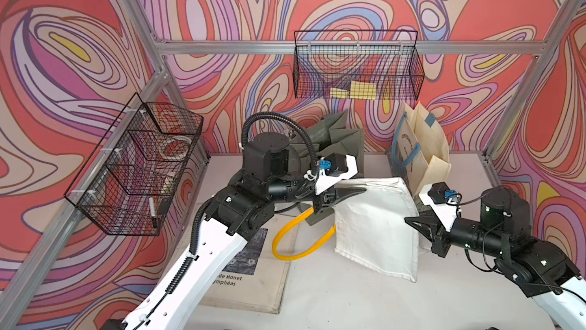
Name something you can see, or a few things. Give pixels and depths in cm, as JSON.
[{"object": "yellow sticky notes", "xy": [356, 87], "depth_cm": 92.7}]
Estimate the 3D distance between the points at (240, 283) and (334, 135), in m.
0.52
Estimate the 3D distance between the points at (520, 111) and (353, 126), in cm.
60.9
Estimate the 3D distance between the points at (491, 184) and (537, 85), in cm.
37.6
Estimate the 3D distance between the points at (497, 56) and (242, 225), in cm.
96.6
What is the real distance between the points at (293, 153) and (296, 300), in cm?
53.8
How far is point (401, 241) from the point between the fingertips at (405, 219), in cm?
6.2
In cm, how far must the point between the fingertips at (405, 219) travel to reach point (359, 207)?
11.2
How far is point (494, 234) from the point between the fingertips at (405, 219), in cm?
18.9
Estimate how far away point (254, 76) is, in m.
1.01
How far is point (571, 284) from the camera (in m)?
0.44
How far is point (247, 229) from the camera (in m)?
0.46
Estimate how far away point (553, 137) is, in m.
0.91
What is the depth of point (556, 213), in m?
0.90
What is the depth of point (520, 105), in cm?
105.1
